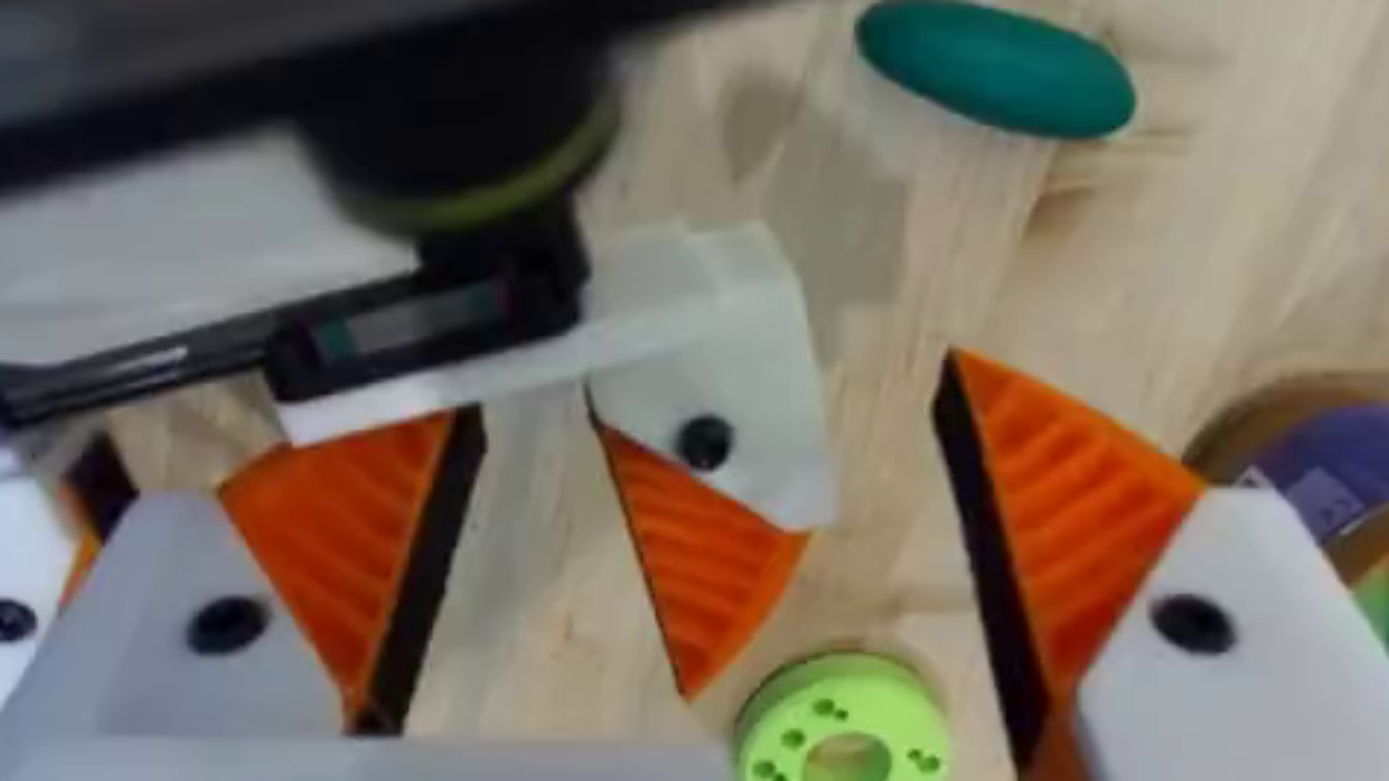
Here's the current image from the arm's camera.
Edge to edge, the green oval vegetable at (995, 62) spans 3.2 cm.
Measured from the camera, the green oval vegetable at (995, 62) is 31.6 cm away.
